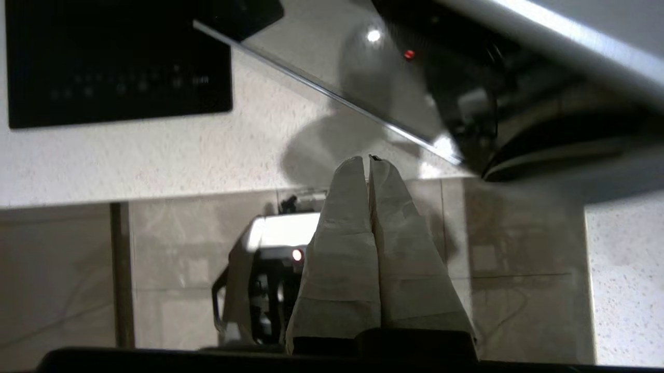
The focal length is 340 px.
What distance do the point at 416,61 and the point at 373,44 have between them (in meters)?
0.05

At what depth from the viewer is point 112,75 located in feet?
1.35

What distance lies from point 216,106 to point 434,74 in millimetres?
253

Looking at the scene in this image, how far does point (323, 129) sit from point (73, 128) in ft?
1.06

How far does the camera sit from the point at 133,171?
413 millimetres

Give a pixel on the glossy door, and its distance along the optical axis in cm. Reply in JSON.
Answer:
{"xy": [404, 83], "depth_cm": 37.1}

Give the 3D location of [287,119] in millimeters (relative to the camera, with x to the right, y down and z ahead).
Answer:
(-54, -79, 387)

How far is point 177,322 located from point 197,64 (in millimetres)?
1150

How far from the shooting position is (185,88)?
0.40 meters

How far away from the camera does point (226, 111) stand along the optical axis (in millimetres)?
392

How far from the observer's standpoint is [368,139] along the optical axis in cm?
37.7

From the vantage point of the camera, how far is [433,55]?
0.36 metres

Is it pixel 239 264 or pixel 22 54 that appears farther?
pixel 239 264

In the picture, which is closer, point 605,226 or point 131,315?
point 605,226

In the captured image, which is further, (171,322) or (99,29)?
(171,322)

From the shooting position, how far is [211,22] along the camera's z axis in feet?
1.29

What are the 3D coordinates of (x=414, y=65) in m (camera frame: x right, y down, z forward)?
(0.089, -0.135, 0.369)

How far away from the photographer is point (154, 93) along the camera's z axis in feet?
1.33
